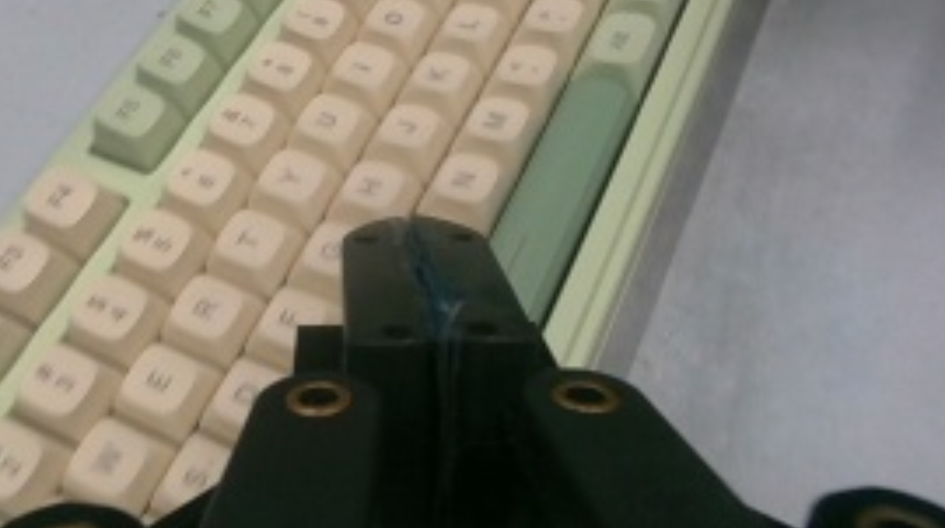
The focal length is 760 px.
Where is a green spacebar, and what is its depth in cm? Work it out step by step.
Position in the image: (554, 197)
Endpoints: (523, 175), (594, 206)
Size in pixels = sqrt((594 - 523)**2 + (206 - 175)**2) = 77 px
Actual size ~ 1.7 cm
Depth = focal length * actual size / size in pixels = 760 * 1.7 / 77 = 16.8 cm
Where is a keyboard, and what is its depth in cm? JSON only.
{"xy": [442, 64], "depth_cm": 19.0}
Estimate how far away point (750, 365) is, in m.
0.172
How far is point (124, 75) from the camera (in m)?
0.198
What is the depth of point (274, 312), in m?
0.162
